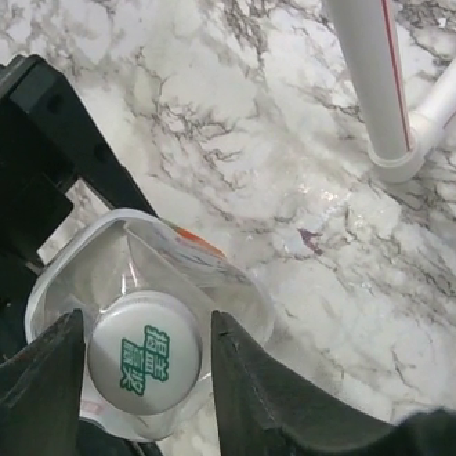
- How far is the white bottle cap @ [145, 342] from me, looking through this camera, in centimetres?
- Approx. 13.7cm
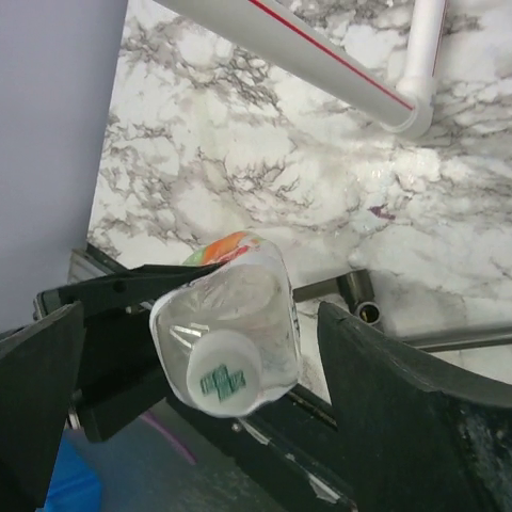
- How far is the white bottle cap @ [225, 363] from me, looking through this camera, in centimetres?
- Approx. 16.2cm
